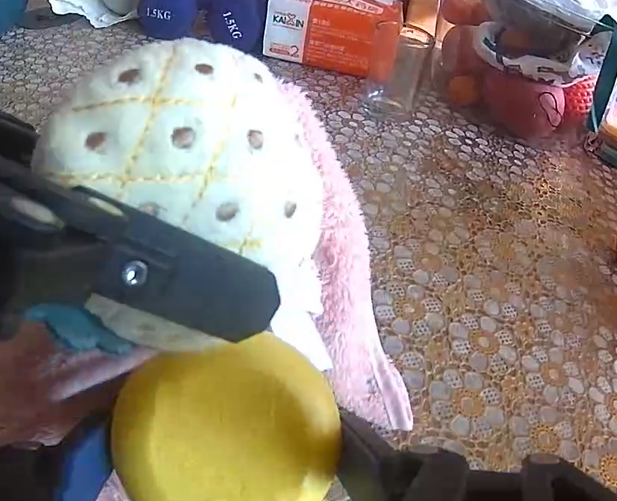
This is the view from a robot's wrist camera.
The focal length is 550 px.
- Tell me how far into the scene the surface at [35, 122] sits, measured from the camera.
- Approximately 0.412 meters.
- Out of the surface at [592, 431] and the surface at [599, 146], which is closer in?
- That's the surface at [592, 431].
- Find the depth of the surface at [251, 208].
- About 0.124 meters.
- Could you estimate how far the surface at [190, 125] is from the camera?
- Close to 0.117 meters.
- Please tell me whether the surface at [442, 114] or the surface at [492, 454] is farther from the camera.
- I think the surface at [442, 114].
